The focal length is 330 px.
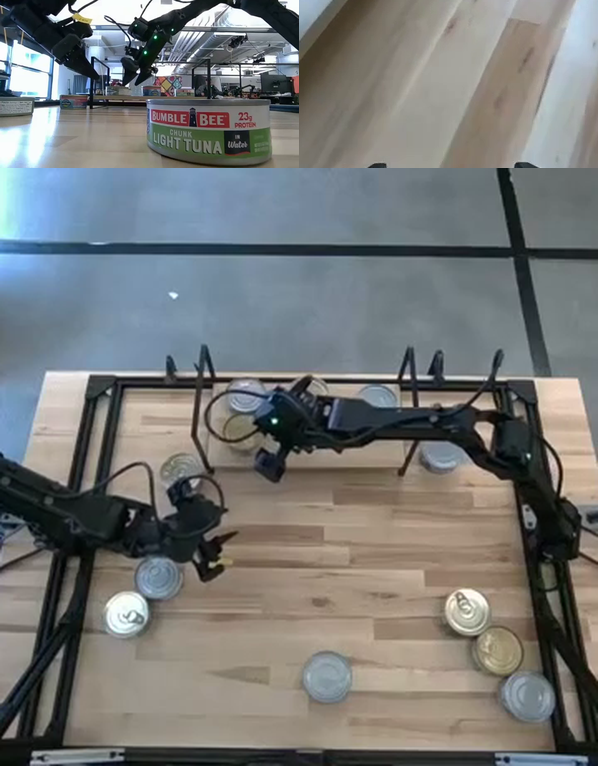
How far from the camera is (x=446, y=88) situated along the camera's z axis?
0.234m

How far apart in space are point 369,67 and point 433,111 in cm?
6.5

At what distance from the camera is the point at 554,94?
0.226 meters

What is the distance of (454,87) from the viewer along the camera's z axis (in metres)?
0.234

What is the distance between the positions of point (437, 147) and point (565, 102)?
0.295ft

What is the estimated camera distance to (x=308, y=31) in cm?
21.6

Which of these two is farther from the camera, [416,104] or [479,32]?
[479,32]

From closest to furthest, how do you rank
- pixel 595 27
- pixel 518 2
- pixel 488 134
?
pixel 488 134, pixel 595 27, pixel 518 2

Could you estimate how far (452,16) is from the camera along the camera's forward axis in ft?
0.911

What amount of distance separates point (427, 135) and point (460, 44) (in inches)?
3.23

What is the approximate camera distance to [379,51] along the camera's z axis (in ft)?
0.852

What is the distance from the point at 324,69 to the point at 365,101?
0.048m

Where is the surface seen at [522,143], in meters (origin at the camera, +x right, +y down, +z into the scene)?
(0.046, 0.037, 0.205)

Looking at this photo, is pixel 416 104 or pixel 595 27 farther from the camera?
pixel 595 27

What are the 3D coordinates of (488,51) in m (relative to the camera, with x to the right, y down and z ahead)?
(0.030, -0.024, 0.253)

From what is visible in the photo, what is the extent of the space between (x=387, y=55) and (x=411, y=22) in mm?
38

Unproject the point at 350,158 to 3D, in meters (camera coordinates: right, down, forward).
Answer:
(-0.064, 0.048, 0.204)

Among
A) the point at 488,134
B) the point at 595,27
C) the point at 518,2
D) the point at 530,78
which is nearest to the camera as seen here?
the point at 488,134

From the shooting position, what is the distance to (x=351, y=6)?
0.294 metres

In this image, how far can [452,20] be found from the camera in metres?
0.275

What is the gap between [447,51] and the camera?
255mm

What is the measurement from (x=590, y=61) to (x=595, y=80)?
1.7 cm

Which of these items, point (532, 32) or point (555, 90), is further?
point (532, 32)
